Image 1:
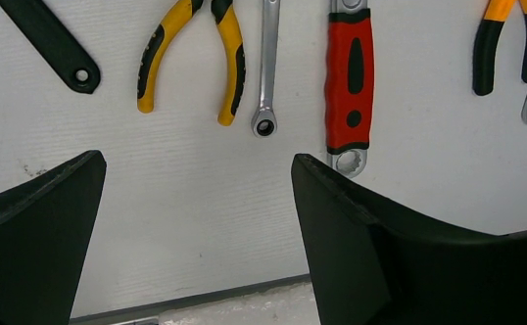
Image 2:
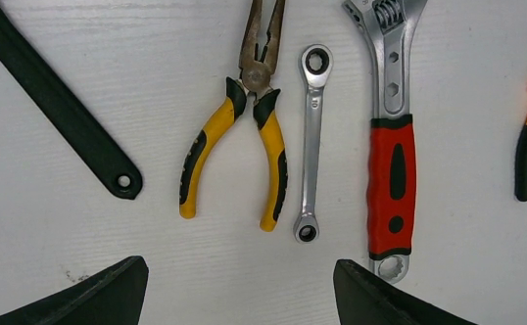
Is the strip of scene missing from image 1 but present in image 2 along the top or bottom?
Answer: top
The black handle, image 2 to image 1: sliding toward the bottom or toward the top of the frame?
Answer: toward the top
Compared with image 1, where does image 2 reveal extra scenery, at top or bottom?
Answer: top
